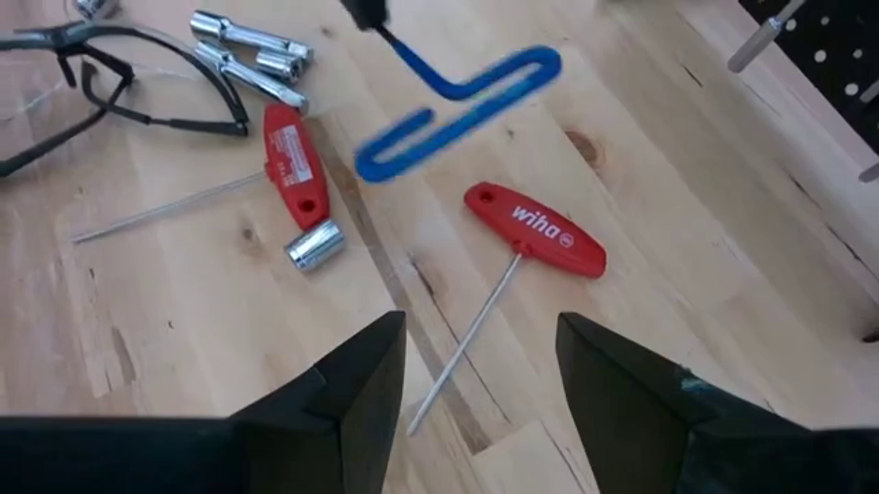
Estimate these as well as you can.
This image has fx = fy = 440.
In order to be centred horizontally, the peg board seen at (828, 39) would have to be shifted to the left.
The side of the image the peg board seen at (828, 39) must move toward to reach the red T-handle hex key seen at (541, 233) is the left.
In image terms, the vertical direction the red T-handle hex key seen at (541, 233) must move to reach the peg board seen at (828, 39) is up.
